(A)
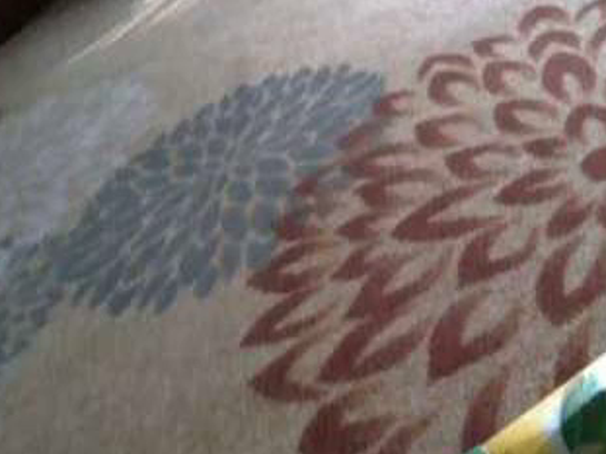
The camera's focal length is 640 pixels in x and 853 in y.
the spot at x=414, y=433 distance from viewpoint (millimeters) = 346
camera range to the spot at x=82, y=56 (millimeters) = 1338
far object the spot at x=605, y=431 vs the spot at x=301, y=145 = spot at x=301, y=145
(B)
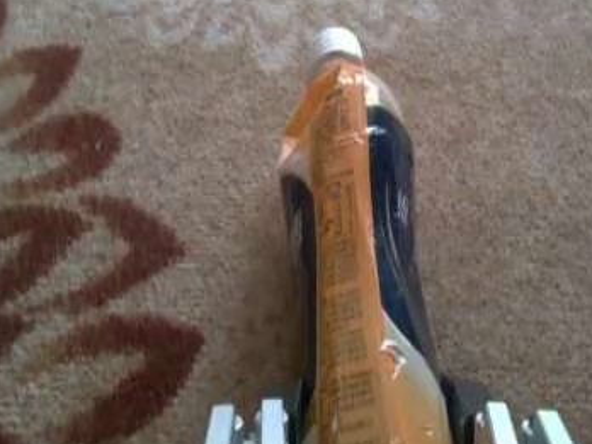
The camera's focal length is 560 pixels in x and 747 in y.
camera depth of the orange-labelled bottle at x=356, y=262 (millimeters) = 195
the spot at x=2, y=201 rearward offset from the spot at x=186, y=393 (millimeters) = 52
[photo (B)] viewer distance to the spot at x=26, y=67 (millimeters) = 335
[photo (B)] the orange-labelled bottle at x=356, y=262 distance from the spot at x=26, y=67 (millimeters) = 238
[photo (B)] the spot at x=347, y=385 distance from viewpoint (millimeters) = 174
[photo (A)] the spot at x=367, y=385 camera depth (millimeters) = 389
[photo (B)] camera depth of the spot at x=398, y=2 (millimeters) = 359
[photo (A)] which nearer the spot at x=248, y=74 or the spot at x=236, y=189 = spot at x=236, y=189
